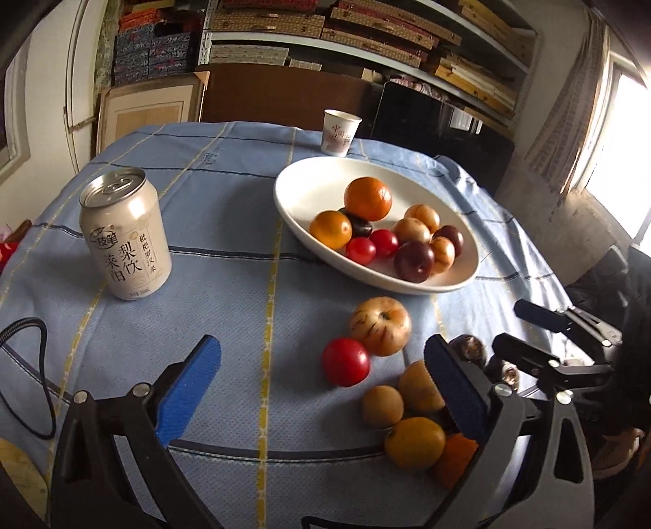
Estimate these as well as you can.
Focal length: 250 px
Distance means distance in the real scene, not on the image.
What distance separates the spot at (396,80) from the spot at (410,66)? Roughly is fine.
Answer:
122 millimeters
How much distance separates the camera from the spot at (410,66)? Roughly is fine.
Answer:
934 millimeters
Estimate the depth separation of the spot at (276,169) relative to the spot at (364,245). Roughly is fine.
Answer:
143 millimeters
Along the viewing direction, how far away is the spot at (433,114)? Roughly is fine.
Answer:
1021 millimeters
How far is the spot at (364,245) to the spot at (377,195)? Roughly is fine.
Answer:
49 millimeters
